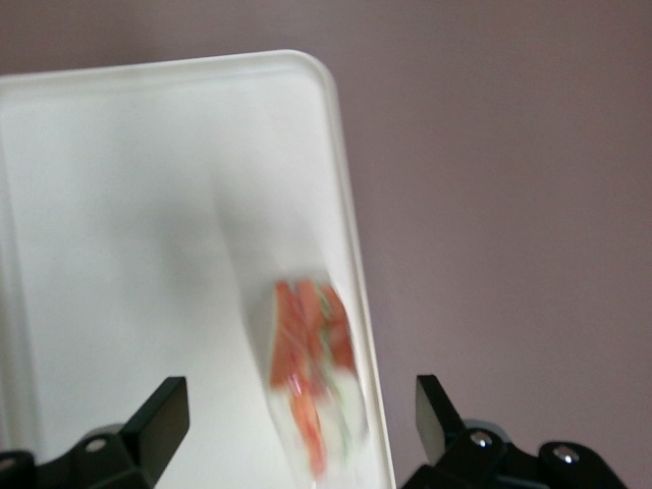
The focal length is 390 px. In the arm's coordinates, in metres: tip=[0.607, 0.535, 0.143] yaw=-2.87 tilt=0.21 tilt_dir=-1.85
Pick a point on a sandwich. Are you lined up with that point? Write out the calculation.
Sandwich: at (311, 382)
Where the gripper would land: (299, 331)
Error right in the image ≈ 0.008 m
Error up in the image ≈ -0.035 m
Image right, in the arm's axes = (cos(yaw), sin(yaw)) = (cos(-2.87), sin(-2.87)) = (-0.963, -0.268)
Image up, in the arm's axes = (-sin(yaw), cos(yaw)) = (0.268, -0.963)
Move = error right * image right + error up * image up = 0.008 * (-0.963, -0.268) + (-0.035) * (0.268, -0.963) = (-0.017, 0.032) m
Goal = tip + move = (0.607, 0.535) + (-0.017, 0.032) = (0.590, 0.567) m
Length of the move = sqrt((-0.017)^2 + 0.032^2) = 0.036 m
Lined up (within 0.02 m)? 0.036 >= 0.02, so no
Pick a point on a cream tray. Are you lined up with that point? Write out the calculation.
Cream tray: at (123, 204)
Where the gripper would land: (299, 331)
Error right in the image ≈ -0.129 m
Error up in the image ≈ 0.094 m
Image right, in the arm's axes = (cos(yaw), sin(yaw)) = (cos(-2.87), sin(-2.87)) = (-0.963, -0.268)
Image up, in the arm's axes = (-sin(yaw), cos(yaw)) = (0.268, -0.963)
Move = error right * image right + error up * image up = -0.129 * (-0.963, -0.268) + 0.094 * (0.268, -0.963) = (0.149, -0.056) m
Goal = tip + move = (0.607, 0.535) + (0.149, -0.056) = (0.756, 0.479) m
Length of the move = sqrt(0.149^2 + (-0.056)^2) = 0.159 m
Lined up (within 0.02 m)? 0.159 >= 0.02, so no
